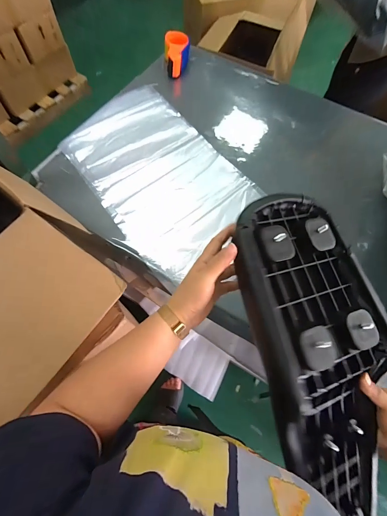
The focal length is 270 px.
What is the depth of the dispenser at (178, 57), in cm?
86.0
